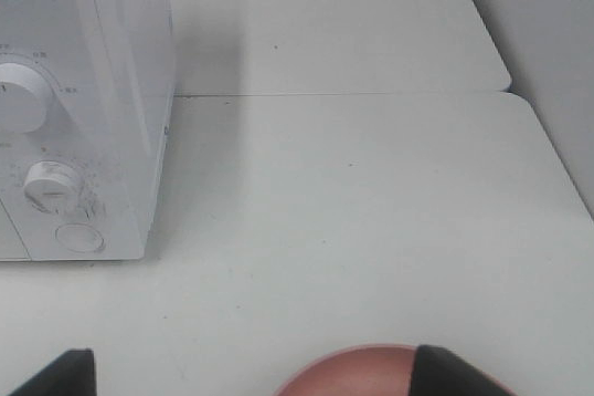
Operator: Coming at the round white dial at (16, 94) from the side opposite the gripper: is that from the left or right in the image?
Robot: left
Operator: If each half of the frame held a separate inventory, which half's inventory, right or left, would contain the round white dial?
Robot: left
Operator: Rotating the image by a half turn, which half holds the button at (80, 238), right or left?
Robot: right
